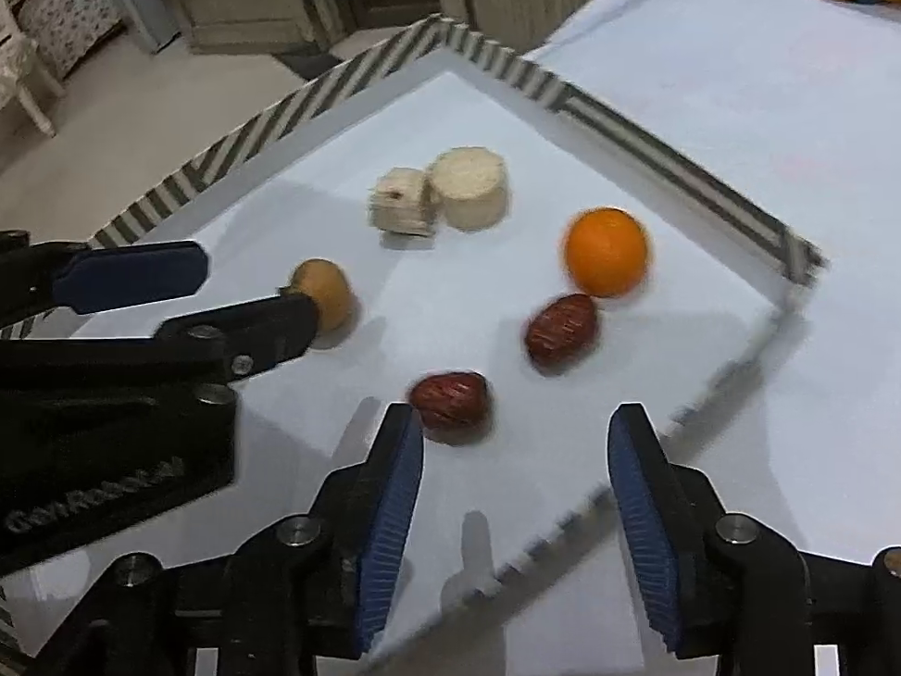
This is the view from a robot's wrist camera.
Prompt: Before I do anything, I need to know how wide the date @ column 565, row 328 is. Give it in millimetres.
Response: ~26mm.

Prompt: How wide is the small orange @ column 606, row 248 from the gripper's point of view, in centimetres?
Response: ~3.0cm.

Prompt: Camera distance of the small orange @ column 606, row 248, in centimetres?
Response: ~19.1cm.

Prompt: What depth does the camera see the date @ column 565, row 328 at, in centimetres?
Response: ~18.5cm.

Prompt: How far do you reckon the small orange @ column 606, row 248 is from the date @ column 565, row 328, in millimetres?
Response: ~31mm.

